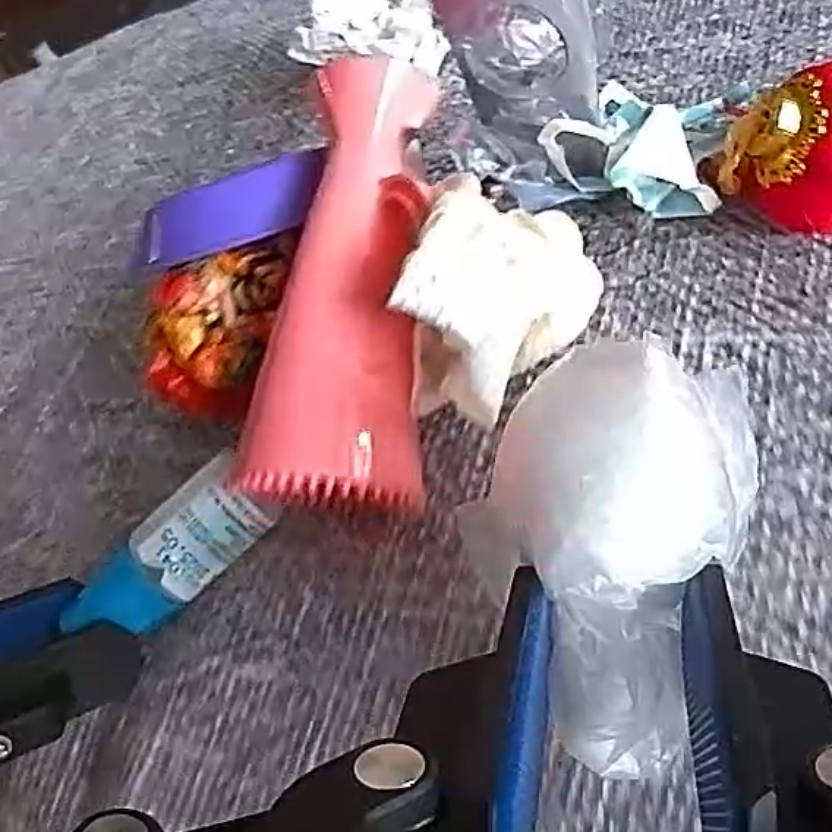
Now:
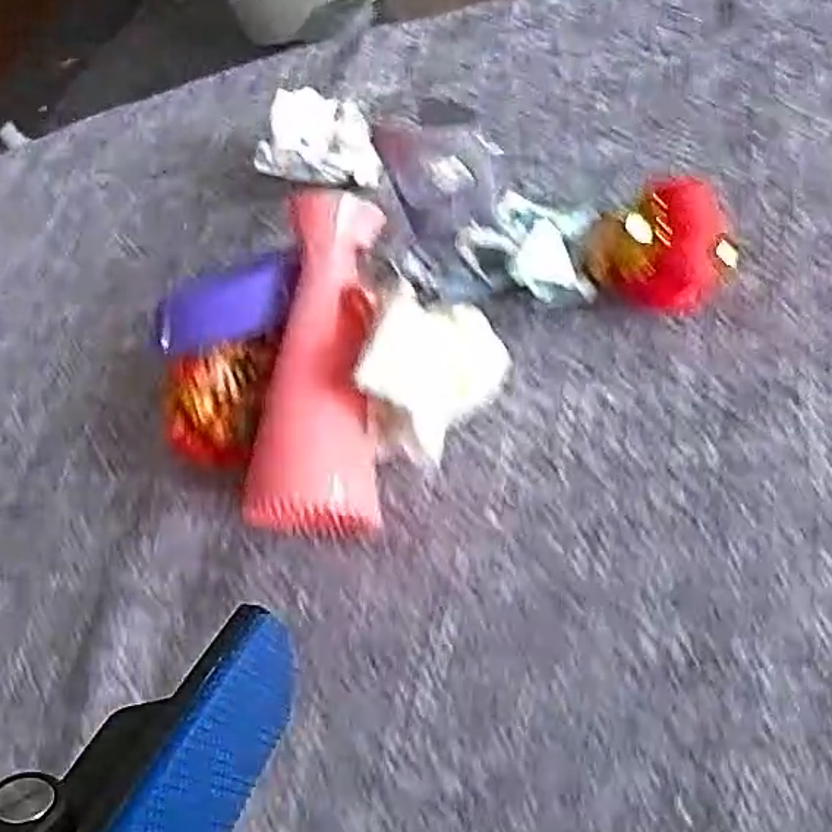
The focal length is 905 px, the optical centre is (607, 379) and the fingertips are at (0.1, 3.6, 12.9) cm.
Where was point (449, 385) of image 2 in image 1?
[521, 316]
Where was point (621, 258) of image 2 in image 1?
[760, 153]
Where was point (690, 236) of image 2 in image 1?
out of view
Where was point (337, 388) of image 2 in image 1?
[369, 314]
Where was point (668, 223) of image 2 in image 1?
[826, 107]
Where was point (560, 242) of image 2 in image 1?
[677, 129]
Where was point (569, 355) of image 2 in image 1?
[684, 288]
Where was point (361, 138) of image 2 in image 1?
[421, 21]
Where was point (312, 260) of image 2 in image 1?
[345, 149]
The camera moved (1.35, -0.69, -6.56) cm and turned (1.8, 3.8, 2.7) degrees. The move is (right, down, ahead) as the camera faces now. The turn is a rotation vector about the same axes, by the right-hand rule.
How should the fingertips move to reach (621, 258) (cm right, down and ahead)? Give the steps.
Same point in image 1: (760, 153)
Lens distortion: small
With the camera's turn undone = (760, 153) rotated by (-1.8, -3.8, -2.7) degrees = (688, 179)
Shift in y = 179 - 258 = -79 px
Pixels from centre = 179 - 379 = -200 px
Depth = (focal length * move down - pixels from centre * move ahead) / shift = (905 * (-0.69) - (-200) * (-6.56)) / (-79) = (-624.45 - 1312) / (-79) = -1936.45 / (-79) = 24.5 cm
Right of the camera = (x - centre x) * depth / focal length = (621 - 607) * 24.5 / 905 = 0.4 cm
Down from the camera = (y - centre y) * depth / focal length = (258 - 379) * 24.5 / 905 = -3.3 cm
Offset = (right, down, depth) - fingertips = (0.4, -3.3, 24.5) - (0.1, 3.6, 12.9) = (0.3, -6.9, 11.6) cm
If I closed now, would that point be between the fingertips? no
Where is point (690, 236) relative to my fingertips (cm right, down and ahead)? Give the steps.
Same point in image 1: out of view, so can't triangulate
Depth by eye ~ 23.1 cm
Right of the camera = (x - centre x) * depth / focal length = (690 - 607) * 23.1 / 905 = 2.1 cm
Down from the camera = (y - centre y) * depth / focal length = (236 - 379) * 23.1 / 905 = -3.7 cm
Offset = (right, down, depth) - fingertips = (2.1, -3.7, 23.1) - (0.1, 3.6, 12.9) = (2.0, -7.3, 10.2) cm
If I closed now, would that point be between the fingertips? no
